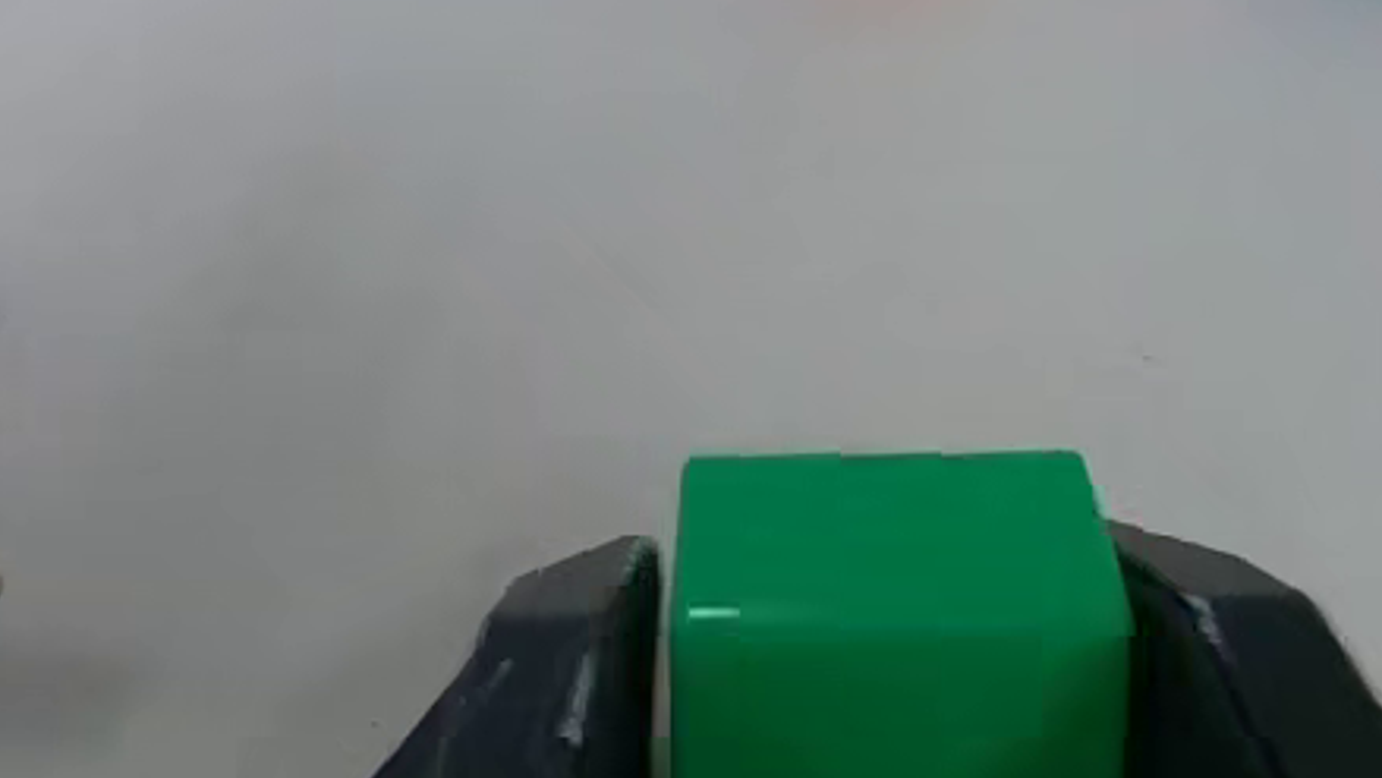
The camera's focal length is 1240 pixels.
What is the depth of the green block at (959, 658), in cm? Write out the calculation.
Real span ≈ 2.9 cm
Edges: (672, 658), (1128, 658)
Span in the image = 1128 - 672 = 456 px
Depth = focal length · real span / span in the image = 1240 · 2.9 / 456 = 7.9 cm
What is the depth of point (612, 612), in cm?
8.1
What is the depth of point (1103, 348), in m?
0.143
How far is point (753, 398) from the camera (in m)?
0.137
